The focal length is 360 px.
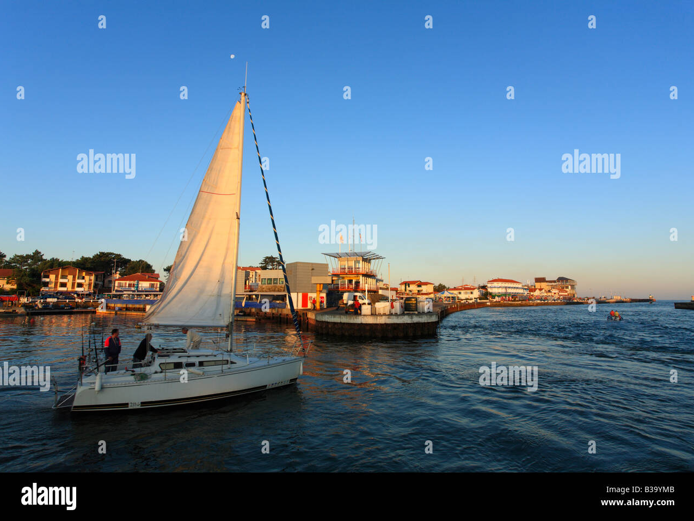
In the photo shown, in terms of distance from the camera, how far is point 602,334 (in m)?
47.0

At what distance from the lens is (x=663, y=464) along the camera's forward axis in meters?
11.6

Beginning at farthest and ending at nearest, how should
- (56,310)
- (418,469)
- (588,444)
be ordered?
(56,310)
(588,444)
(418,469)

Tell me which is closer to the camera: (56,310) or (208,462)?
(208,462)

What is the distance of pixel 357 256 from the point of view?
76.9 metres

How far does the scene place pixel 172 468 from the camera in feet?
36.2

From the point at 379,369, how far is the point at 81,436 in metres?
16.9

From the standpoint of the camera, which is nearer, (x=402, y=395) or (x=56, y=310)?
(x=402, y=395)

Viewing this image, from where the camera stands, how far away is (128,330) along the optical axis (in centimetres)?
4509

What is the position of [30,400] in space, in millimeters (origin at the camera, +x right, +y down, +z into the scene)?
(-14975, 6625, 17123)

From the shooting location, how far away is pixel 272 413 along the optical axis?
15.9 meters

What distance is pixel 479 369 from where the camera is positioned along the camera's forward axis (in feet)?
84.2

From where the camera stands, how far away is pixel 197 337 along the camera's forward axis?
18.8m

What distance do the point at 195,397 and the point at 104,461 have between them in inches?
191

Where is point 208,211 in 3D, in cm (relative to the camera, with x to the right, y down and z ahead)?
(-678, -236, 1764)

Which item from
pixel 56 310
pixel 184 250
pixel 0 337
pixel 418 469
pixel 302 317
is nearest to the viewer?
pixel 418 469

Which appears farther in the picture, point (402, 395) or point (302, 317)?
point (302, 317)

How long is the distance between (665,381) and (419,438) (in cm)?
1901

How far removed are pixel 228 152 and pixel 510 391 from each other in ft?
64.4

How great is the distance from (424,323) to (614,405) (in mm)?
26211

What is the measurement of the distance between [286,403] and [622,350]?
33431mm

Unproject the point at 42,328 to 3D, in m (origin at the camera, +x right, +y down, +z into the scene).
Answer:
(-39.12, 8.75, 46.49)
